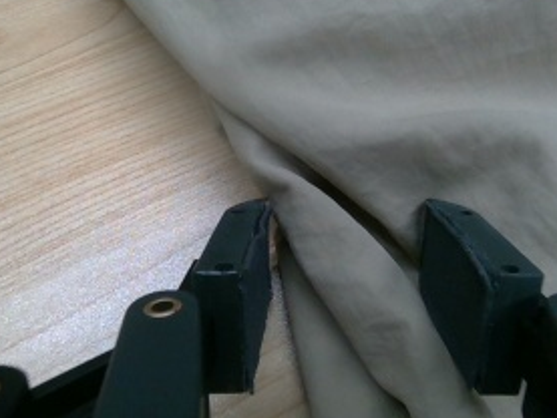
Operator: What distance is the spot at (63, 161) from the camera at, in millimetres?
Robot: 129 millimetres
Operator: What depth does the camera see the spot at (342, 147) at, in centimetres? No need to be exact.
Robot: 10 centimetres
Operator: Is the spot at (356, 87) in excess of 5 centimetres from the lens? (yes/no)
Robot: yes
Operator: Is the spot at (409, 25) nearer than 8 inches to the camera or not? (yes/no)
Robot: yes
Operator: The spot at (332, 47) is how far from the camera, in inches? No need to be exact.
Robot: 5 inches
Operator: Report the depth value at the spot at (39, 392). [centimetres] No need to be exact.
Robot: 6 centimetres
